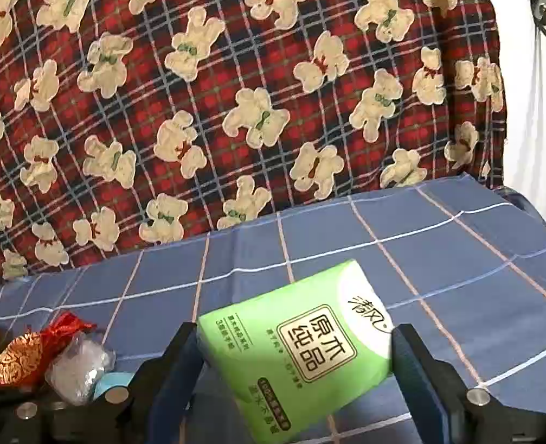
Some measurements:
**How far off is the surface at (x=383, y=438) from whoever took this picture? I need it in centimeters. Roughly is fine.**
14 cm

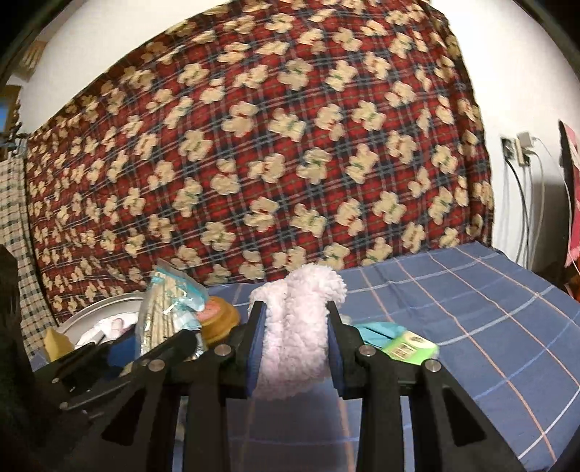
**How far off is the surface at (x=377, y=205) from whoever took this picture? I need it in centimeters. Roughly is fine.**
46 cm

